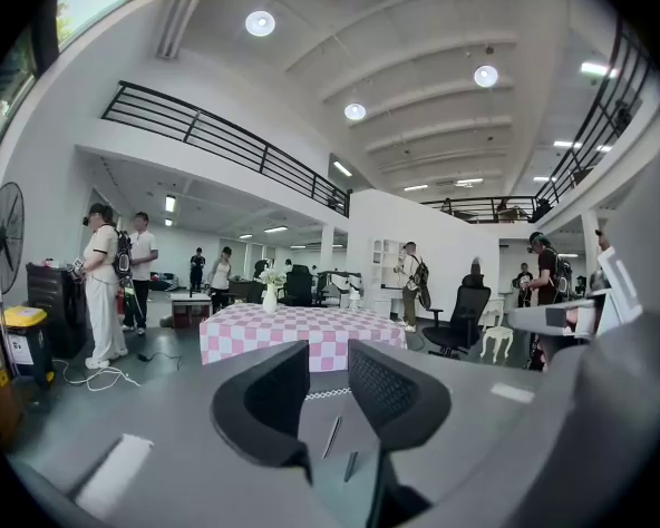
distance from camera to the surface at 398,172 ... 5.96 metres.
the backrest at 472,303 depth (from camera) ... 1.60 metres.
Distance (the surface at 398,398, the surface at 311,318) ... 1.11 metres.
the backrest at 472,303 ↔ the surface at 341,290 distance ... 2.48 metres.
the surface at 264,194 → the surface at 398,172 length ... 5.57 metres.
range to the surface at 311,318 ... 1.12 metres.
